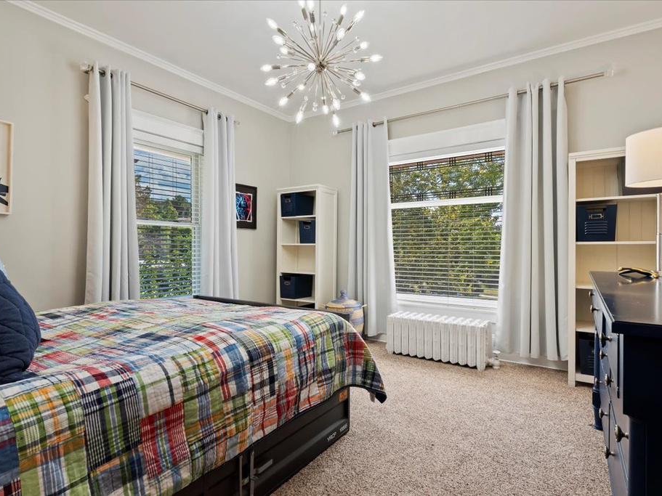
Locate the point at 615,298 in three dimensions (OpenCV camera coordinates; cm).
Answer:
(79, 14, 100)

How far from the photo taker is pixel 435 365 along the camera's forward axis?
3254 millimetres

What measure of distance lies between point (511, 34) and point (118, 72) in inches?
123

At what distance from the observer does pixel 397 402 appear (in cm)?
249

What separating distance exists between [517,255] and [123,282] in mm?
3296

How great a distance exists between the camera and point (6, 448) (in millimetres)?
834

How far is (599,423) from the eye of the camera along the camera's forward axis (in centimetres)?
192

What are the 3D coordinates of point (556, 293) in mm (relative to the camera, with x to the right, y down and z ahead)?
(1885, 382, 3048)

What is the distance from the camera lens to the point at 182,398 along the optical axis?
3.90 ft

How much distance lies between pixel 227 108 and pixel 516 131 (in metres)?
2.89

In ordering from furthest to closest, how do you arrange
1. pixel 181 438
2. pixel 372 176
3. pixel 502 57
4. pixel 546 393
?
pixel 372 176 → pixel 502 57 → pixel 546 393 → pixel 181 438

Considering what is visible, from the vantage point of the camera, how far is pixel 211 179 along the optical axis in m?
3.64

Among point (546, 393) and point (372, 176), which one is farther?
point (372, 176)

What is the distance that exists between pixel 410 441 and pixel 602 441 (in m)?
1.04

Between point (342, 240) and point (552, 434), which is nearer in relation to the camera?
point (552, 434)

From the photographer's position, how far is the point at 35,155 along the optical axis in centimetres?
263

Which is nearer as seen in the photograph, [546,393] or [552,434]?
[552,434]

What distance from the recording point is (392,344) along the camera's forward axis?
3583 mm

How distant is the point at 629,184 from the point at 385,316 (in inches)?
100

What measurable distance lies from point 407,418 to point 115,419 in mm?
1731

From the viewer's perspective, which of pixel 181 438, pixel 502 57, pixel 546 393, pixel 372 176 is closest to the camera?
pixel 181 438

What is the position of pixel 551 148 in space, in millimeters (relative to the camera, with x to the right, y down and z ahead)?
(1857, -836, 3062)

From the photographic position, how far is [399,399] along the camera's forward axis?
2.55 m
